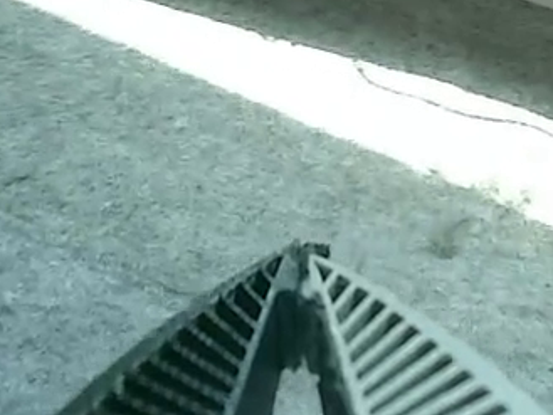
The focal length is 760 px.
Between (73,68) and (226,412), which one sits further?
(73,68)

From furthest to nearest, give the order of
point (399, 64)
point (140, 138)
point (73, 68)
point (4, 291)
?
point (399, 64) > point (73, 68) > point (140, 138) > point (4, 291)

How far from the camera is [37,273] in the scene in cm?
27.1

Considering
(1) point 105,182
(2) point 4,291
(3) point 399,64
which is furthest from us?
(3) point 399,64

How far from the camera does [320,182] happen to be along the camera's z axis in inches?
12.34

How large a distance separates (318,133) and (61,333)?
140 mm

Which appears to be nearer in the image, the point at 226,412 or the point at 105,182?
the point at 226,412

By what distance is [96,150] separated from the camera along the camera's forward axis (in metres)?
0.32

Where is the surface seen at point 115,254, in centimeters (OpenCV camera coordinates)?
(-5.7, 1.6, 27.8)

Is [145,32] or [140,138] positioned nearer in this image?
[140,138]

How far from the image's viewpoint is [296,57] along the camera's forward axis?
1.245ft

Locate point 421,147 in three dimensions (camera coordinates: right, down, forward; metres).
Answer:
(0.065, -0.027, 0.335)

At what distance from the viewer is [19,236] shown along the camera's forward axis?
0.926ft

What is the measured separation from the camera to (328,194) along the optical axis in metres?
0.31

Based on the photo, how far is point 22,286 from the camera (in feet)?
0.88

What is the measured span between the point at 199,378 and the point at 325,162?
8.89 inches

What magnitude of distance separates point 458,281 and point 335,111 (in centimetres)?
10.8

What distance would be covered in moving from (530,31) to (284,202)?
0.686 ft

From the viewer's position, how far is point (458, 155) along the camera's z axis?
1.093ft

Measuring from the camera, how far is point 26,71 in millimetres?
353

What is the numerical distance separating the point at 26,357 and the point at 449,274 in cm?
14.7

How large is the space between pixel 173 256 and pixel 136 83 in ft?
0.36

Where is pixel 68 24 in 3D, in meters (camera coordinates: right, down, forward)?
(-0.104, -0.092, 0.384)
